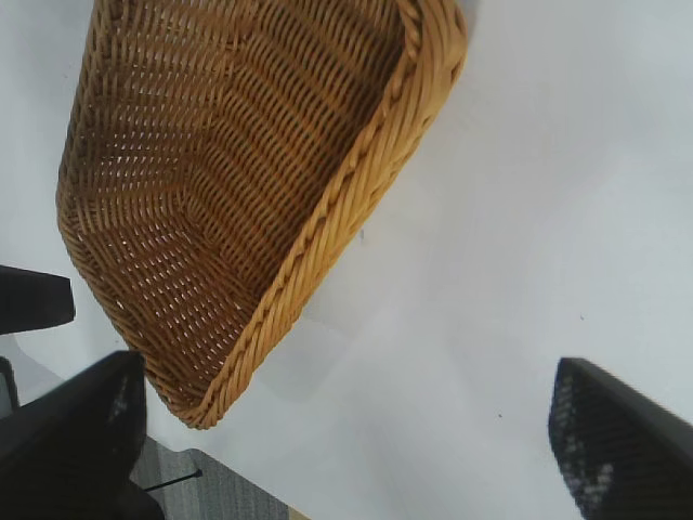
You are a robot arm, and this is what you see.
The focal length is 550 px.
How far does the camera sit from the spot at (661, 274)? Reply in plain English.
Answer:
Around 23 centimetres.
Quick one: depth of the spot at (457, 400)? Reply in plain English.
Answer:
Depth: 30 centimetres.
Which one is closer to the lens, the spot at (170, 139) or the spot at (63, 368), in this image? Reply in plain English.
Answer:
The spot at (170, 139), it seems.
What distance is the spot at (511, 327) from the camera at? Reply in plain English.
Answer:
Its depth is about 27 centimetres.
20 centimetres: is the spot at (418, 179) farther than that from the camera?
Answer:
yes
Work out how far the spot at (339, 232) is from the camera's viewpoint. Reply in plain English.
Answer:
Looks like 23 centimetres.
